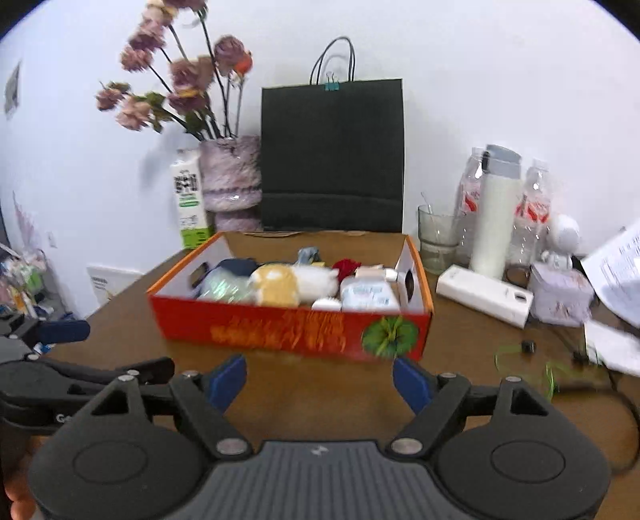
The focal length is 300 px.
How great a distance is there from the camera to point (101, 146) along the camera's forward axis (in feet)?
2.274

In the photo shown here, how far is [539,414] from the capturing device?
2.50 inches

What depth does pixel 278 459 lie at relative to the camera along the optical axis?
52 mm

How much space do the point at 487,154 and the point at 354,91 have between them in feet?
0.751

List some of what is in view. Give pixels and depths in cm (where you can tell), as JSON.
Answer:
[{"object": "pale blue pack", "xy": [368, 296], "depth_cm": 35.1}, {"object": "white box", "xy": [484, 296], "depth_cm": 37.7}, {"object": "glass", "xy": [438, 236]}, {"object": "black paper bag", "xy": [332, 156], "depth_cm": 45.7}]

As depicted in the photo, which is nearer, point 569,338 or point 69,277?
point 569,338

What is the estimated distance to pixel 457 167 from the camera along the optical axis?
49.2cm

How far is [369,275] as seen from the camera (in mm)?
401

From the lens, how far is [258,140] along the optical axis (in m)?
0.515

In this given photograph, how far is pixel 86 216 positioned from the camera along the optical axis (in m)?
0.860

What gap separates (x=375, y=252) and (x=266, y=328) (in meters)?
0.249

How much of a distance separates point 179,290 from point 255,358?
0.149m

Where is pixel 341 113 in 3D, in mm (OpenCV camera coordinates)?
(33, -281, 422)

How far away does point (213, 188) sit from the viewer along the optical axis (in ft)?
1.709

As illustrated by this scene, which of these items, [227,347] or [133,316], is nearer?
[227,347]

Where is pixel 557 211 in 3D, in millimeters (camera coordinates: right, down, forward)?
(475, -153, 445)

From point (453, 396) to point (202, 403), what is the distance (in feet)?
0.233

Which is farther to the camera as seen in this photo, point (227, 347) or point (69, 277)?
point (69, 277)
